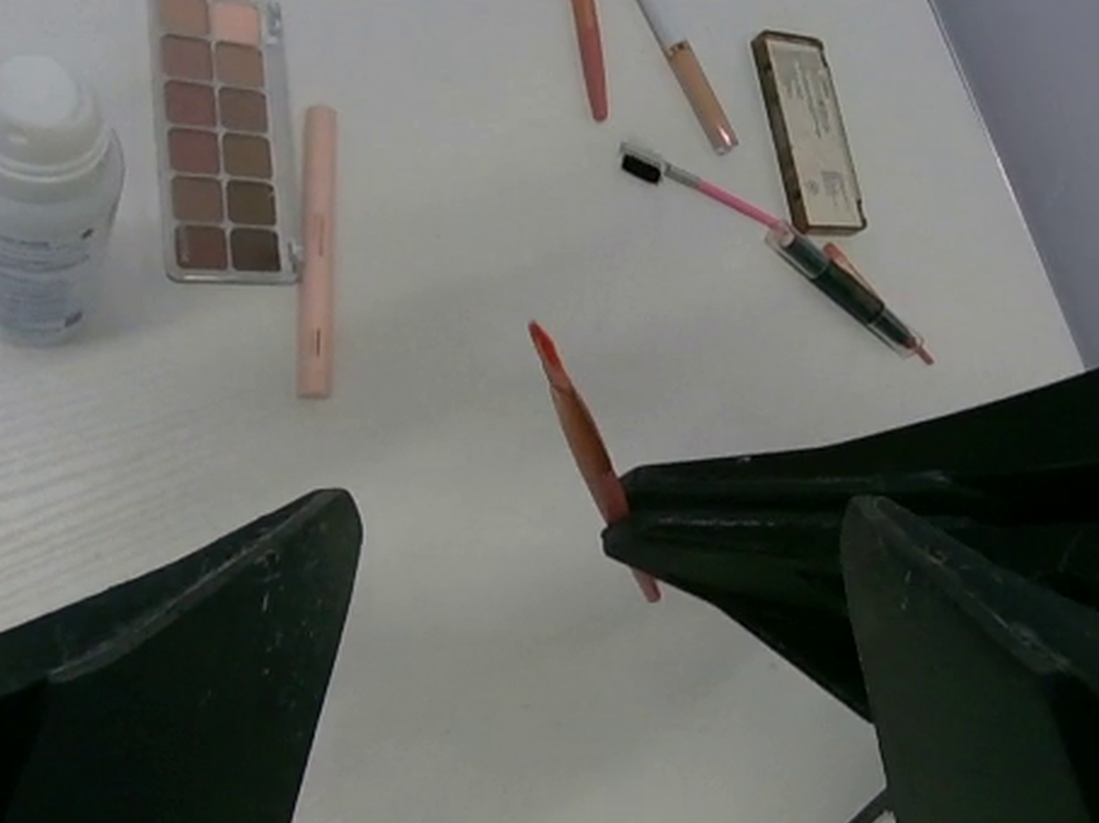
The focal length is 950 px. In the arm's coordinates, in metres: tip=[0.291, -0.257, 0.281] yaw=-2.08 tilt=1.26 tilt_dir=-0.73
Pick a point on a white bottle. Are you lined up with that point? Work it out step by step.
White bottle: at (27, 146)
Where the gripper would land if it went straight down: (244, 623)
Error right in the image ≈ -0.091 m
Error up in the image ≈ 0.096 m
Image right, in the arm's axes = (cos(yaw), sin(yaw)) = (cos(-2.08), sin(-2.08)) = (-0.487, -0.873)
Image up, in the arm's axes = (-sin(yaw), cos(yaw)) = (0.873, -0.487)
Move = error right × image right + error up × image up = -0.091 × (-0.487, -0.873) + 0.096 × (0.873, -0.487) = (0.128, 0.033) m
New position = tip + move = (0.291, -0.257) + (0.128, 0.033) = (0.419, -0.224) m
Distance to move = √(0.128² + 0.033²) = 0.132 m
Lined up (within 0.02 m)? 0.132 ≥ 0.02, so no
